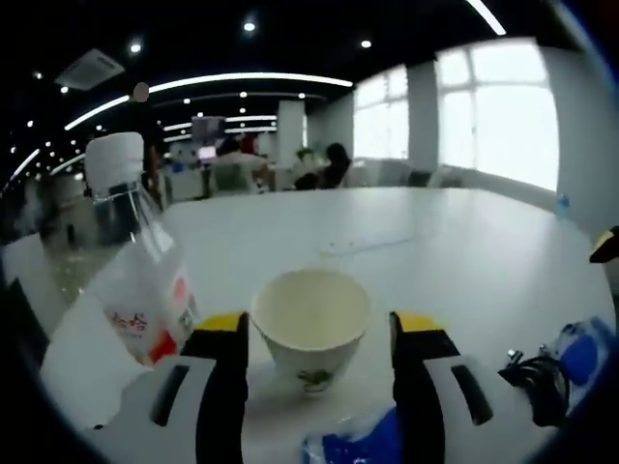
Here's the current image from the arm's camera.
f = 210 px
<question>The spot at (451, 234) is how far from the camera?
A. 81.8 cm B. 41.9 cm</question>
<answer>B</answer>
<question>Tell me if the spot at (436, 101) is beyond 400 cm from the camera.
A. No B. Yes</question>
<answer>A</answer>
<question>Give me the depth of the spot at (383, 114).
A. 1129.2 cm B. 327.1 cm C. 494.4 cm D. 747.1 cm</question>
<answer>B</answer>
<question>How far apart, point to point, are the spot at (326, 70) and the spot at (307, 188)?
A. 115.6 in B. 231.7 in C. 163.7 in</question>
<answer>A</answer>
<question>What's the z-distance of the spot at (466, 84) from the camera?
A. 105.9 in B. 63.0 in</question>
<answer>B</answer>
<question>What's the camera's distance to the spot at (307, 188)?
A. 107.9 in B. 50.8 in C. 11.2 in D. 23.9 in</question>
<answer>A</answer>
